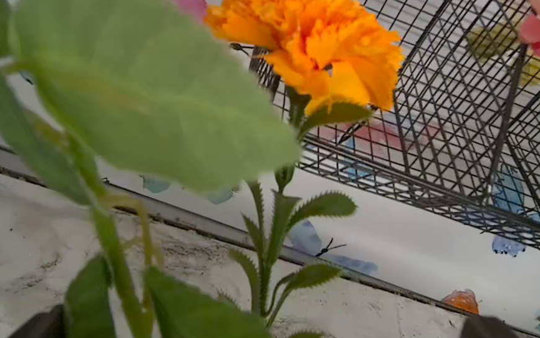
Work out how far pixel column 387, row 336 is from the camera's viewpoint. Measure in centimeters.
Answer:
about 52.4 cm
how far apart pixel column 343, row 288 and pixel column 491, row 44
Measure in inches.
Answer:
about 12.6 in
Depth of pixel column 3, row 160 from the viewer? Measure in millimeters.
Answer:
about 466 mm
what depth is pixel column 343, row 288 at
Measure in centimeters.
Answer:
about 53.8 cm
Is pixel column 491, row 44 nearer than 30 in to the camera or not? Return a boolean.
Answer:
true
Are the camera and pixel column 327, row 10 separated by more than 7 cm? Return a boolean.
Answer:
true
